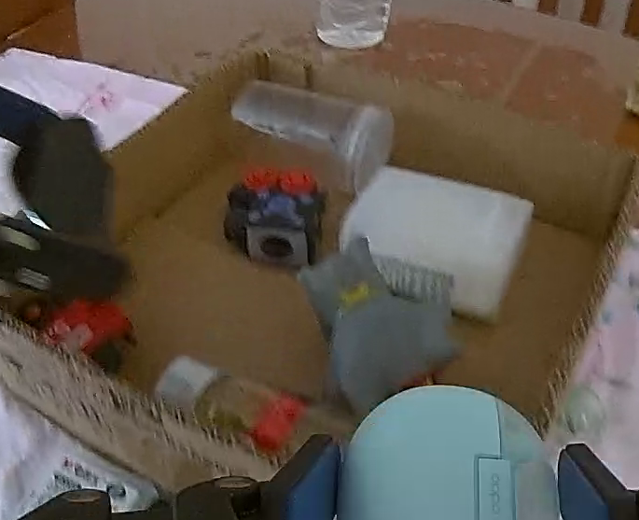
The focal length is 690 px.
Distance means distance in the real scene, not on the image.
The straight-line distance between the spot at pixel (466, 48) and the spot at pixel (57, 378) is 46 cm.
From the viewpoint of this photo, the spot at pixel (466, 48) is 58 cm away.
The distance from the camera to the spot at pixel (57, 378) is 27 cm.
